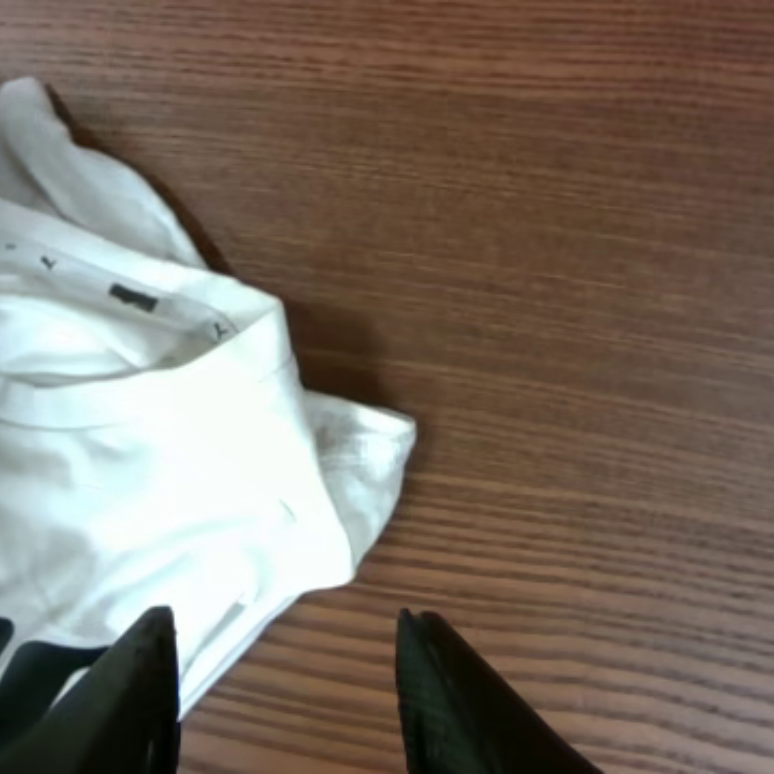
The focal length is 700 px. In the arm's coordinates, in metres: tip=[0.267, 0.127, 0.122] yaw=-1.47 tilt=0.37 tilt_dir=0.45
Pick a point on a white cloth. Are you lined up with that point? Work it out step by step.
White cloth: pixel (140, 476)
Going straight down, the gripper lands at: (354, 472)
Error right in the picture ≈ -0.065 m
Error up in the picture ≈ -0.003 m
Picture right, in the arm's axes = (cos(yaw), sin(yaw)) = (cos(-1.47), sin(-1.47)) = (0.101, -0.995)
Picture up, in the arm's axes = (-sin(yaw), cos(yaw)) = (0.995, 0.101)
Move = error right * picture right + error up * picture up = -0.065 * (0.101, -0.995) + (-0.003) * (0.995, 0.101) = (-0.010, 0.064) m
Goal = tip + move = (0.267, 0.127) + (-0.010, 0.064) = (0.257, 0.191) m
Distance to move = sqrt((-0.010)^2 + 0.064^2) = 0.065 m
Lined up (within 0.02 m)? 0.065 >= 0.02, so no
